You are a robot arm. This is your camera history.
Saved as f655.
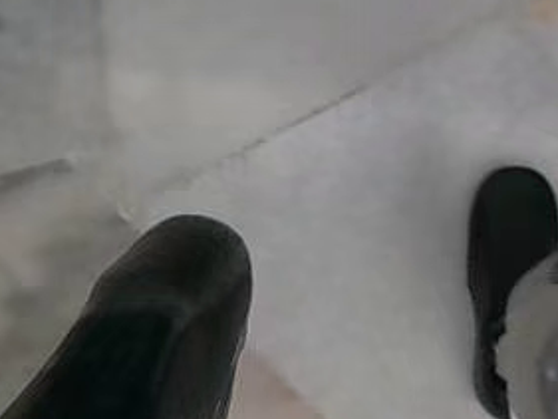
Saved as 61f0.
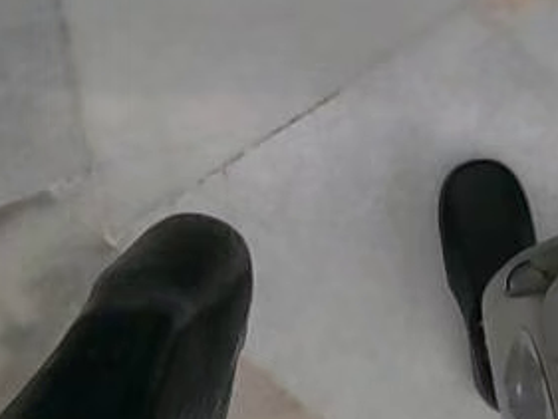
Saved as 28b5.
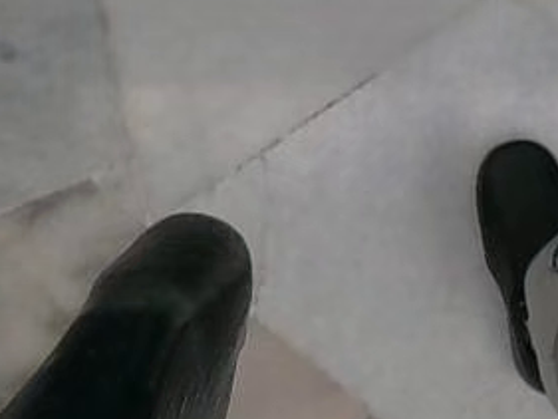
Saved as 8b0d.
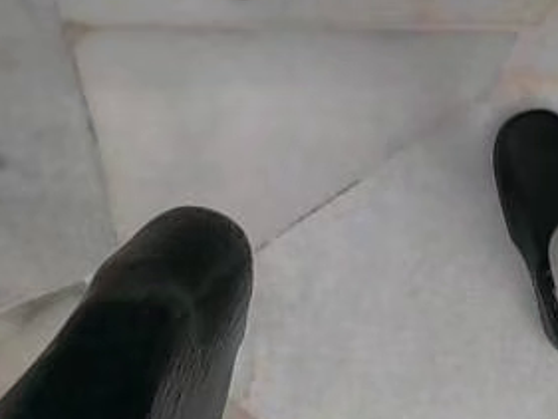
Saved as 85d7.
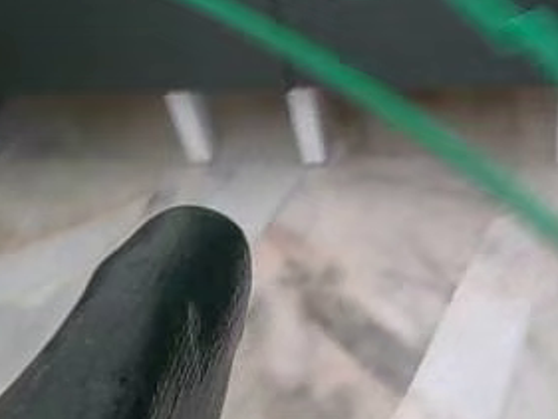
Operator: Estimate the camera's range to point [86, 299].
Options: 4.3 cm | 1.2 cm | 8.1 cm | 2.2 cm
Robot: 8.1 cm
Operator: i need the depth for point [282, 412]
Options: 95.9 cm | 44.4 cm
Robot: 95.9 cm
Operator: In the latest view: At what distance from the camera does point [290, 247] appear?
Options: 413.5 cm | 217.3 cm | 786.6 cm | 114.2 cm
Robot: 114.2 cm
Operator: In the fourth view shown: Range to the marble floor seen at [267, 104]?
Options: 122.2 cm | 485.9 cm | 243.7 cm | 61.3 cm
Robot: 61.3 cm
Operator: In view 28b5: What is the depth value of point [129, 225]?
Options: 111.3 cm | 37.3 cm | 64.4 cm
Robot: 64.4 cm
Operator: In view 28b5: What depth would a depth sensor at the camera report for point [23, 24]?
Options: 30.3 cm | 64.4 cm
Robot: 64.4 cm
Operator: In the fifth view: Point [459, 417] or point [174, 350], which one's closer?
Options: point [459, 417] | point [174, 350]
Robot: point [174, 350]
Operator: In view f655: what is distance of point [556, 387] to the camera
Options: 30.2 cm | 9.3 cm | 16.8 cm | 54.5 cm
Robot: 30.2 cm
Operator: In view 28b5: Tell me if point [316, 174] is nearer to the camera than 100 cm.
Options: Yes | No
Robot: Yes
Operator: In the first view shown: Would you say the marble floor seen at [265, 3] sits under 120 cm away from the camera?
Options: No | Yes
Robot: Yes
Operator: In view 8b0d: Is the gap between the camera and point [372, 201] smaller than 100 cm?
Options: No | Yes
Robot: Yes
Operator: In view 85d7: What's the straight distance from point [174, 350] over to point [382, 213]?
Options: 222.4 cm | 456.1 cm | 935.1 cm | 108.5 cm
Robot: 108.5 cm
